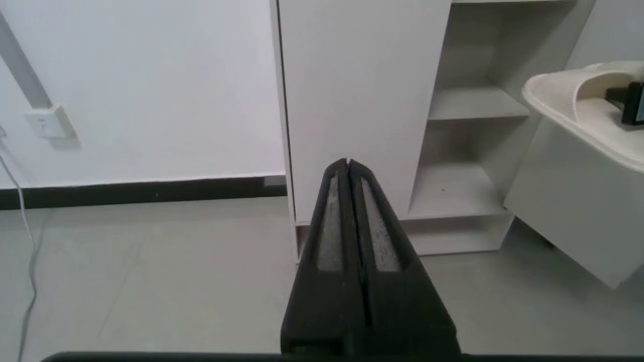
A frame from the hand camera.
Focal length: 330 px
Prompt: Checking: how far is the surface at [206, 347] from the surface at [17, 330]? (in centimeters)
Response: 34.7

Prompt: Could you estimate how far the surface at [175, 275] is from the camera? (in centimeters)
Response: 65.1

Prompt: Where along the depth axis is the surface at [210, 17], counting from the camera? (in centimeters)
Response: 58.2

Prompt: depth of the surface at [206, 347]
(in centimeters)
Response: 54.4

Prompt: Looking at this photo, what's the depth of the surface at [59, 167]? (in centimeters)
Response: 72.6

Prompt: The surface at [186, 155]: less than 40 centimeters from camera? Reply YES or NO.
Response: NO

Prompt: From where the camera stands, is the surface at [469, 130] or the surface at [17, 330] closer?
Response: surface at [17, 330]

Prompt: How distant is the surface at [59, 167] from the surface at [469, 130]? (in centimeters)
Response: 93.2

